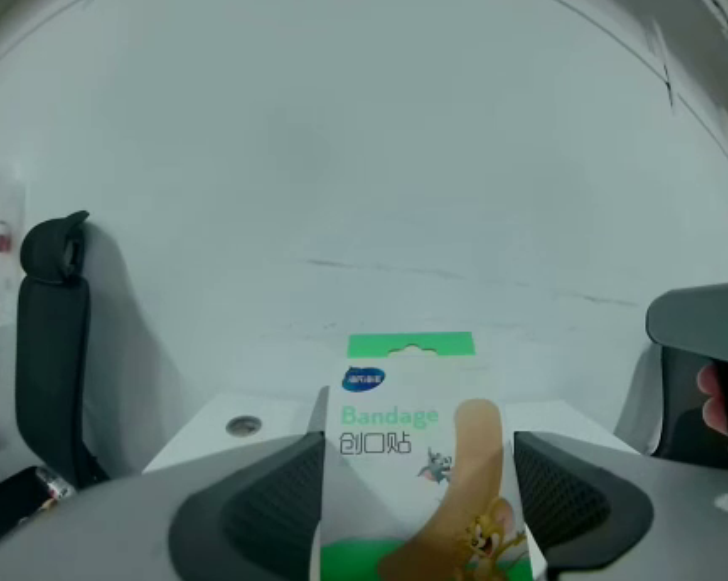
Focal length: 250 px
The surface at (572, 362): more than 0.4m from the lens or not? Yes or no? Yes
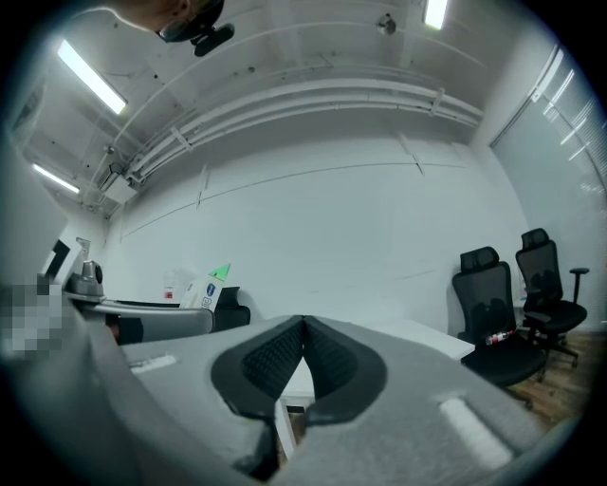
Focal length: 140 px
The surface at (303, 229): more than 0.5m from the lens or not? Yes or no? Yes
